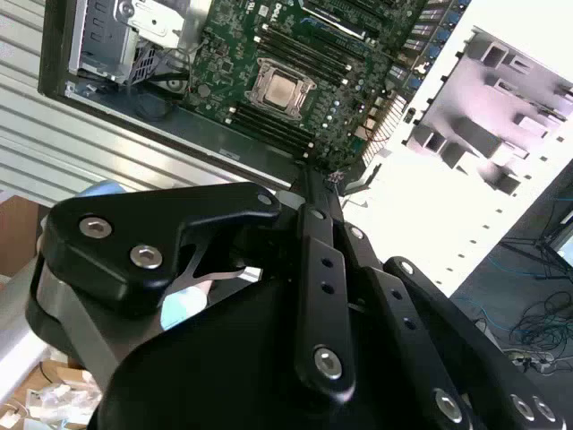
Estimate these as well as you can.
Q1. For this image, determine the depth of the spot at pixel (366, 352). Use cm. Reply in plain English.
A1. The spot at pixel (366, 352) has a depth from the camera of 8.0 cm.

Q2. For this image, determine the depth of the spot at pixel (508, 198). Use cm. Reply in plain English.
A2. The spot at pixel (508, 198) has a depth from the camera of 24.5 cm.

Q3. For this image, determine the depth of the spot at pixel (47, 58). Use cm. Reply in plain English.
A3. The spot at pixel (47, 58) has a depth from the camera of 21.3 cm.

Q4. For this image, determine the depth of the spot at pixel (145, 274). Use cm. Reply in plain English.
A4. The spot at pixel (145, 274) has a depth from the camera of 6.8 cm.

